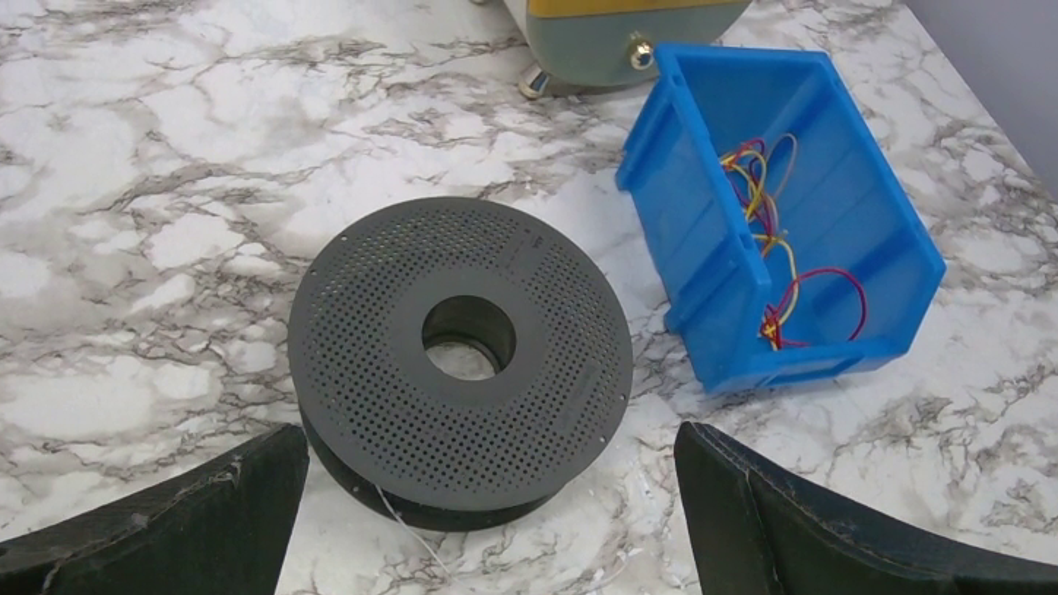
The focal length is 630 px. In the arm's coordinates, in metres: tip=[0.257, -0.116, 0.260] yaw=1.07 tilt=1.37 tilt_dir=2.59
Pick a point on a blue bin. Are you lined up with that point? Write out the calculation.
Blue bin: at (731, 95)
Spot straight below the gripper: (409, 592)
Error right in the image ≈ 0.214 m
Error up in the image ≈ 0.361 m
Image right, in the arm's axes = (cos(yaw), sin(yaw)) = (cos(1.07), sin(1.07)) = (0.480, 0.877)
Image up, in the arm's axes = (-sin(yaw), cos(yaw)) = (-0.877, 0.480)
Move = error right × image right + error up × image up = 0.214 × (0.480, 0.877) + 0.361 × (-0.877, 0.480) = (-0.214, 0.361) m
Goal = tip + move = (0.257, -0.116) + (-0.214, 0.361) = (0.043, 0.245) m
Distance to move = √((-0.214)² + 0.361²) = 0.420 m
Lined up (within 0.02 m)? 0.420 ≥ 0.02, so no
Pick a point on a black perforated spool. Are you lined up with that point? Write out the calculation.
Black perforated spool: at (447, 269)
Spot straight below the gripper: (409, 592)
Error right in the image ≈ 0.004 m
Error up in the image ≈ 0.174 m
Image right, in the arm's axes = (cos(yaw), sin(yaw)) = (cos(1.07), sin(1.07)) = (0.480, 0.877)
Image up, in the arm's axes = (-sin(yaw), cos(yaw)) = (-0.877, 0.480)
Move = error right × image right + error up × image up = 0.004 × (0.480, 0.877) + 0.174 × (-0.877, 0.480) = (-0.151, 0.087) m
Goal = tip + move = (0.257, -0.116) + (-0.151, 0.087) = (0.106, -0.029) m
Distance to move = √((-0.151)² + 0.087²) = 0.174 m
Lined up (within 0.02 m)? 0.174 ≥ 0.02, so no
